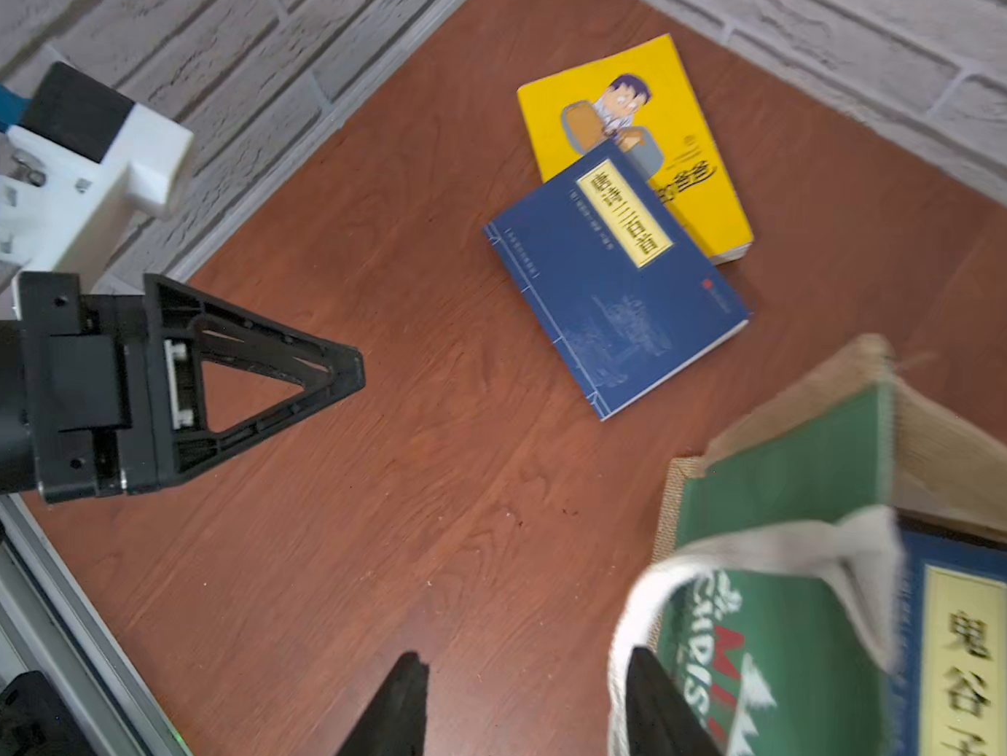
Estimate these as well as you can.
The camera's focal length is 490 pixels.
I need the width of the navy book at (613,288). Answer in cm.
13.0
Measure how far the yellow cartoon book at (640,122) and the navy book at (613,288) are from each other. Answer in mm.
155
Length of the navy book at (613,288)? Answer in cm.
18.3
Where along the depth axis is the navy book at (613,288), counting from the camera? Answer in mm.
383
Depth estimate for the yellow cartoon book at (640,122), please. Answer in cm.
42.9
